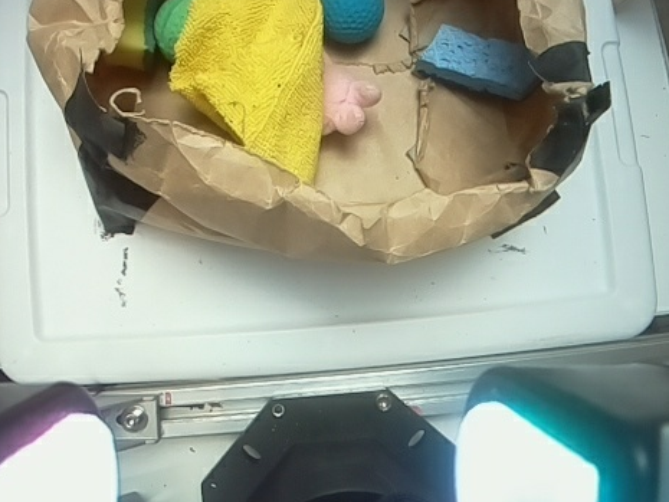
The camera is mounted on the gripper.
estimated depth of the surface at [220, 164] ... 18 centimetres
estimated depth of the surface at [240, 104] ... 23 centimetres
camera-to-surface at [638, 25] distance ... 32 centimetres
distance camera to the surface at [459, 148] ... 30 centimetres
the surface at [171, 386] depth ... 28 centimetres
camera depth of the surface at [240, 255] ... 29 centimetres
measured depth of the surface at [567, 259] ... 31 centimetres
